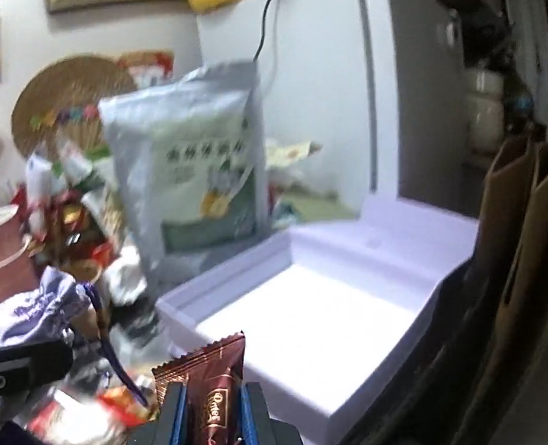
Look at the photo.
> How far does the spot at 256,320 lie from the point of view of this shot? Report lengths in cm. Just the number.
41.0
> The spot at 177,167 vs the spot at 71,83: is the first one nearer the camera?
Yep
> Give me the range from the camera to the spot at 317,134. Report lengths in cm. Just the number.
70.8
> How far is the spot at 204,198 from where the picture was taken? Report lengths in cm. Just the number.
43.8
